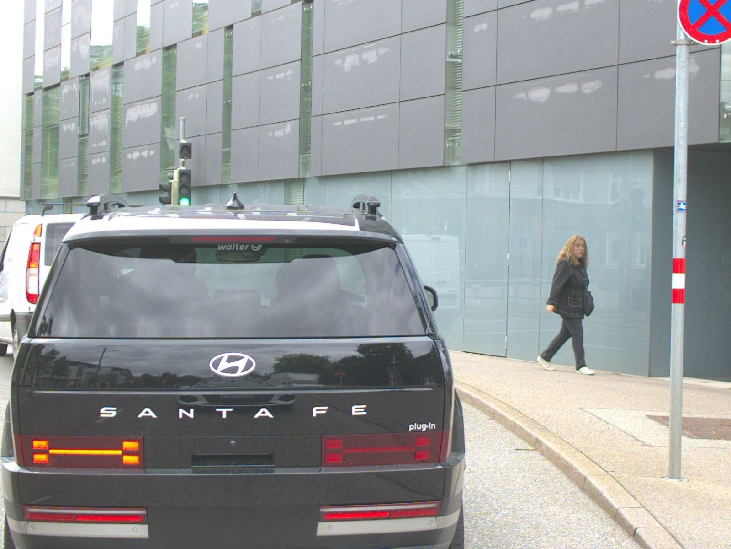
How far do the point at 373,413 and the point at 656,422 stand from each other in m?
7.86

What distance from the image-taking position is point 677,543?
7.89 m

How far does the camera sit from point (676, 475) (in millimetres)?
9987

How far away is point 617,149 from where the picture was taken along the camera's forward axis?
19.7 m

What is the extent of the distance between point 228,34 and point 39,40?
23068 millimetres

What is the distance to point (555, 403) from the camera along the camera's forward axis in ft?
47.2

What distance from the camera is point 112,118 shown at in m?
40.4

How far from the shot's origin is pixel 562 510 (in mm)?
9125

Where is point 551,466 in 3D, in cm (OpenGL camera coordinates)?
(129, -133, -1094)

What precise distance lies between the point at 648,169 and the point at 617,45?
1631 mm

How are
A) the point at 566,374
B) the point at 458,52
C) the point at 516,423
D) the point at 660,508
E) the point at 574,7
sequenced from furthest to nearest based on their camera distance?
the point at 458,52, the point at 574,7, the point at 566,374, the point at 516,423, the point at 660,508

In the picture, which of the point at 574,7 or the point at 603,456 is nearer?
the point at 603,456

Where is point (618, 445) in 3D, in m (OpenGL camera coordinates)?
(1.84, -1.23, -11.41)

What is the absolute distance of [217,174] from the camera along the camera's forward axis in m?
33.0

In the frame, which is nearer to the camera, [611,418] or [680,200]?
[611,418]

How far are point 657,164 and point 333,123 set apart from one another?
9.48 meters

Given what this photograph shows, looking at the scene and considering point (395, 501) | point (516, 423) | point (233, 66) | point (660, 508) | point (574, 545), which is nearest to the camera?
point (395, 501)

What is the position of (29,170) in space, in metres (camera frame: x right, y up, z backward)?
(-11.60, 3.57, -53.96)

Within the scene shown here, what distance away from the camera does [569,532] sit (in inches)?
331

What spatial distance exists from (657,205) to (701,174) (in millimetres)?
652

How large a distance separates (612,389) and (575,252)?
3.18 m

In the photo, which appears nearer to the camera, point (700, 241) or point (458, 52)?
point (700, 241)

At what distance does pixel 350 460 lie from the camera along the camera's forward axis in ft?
18.5
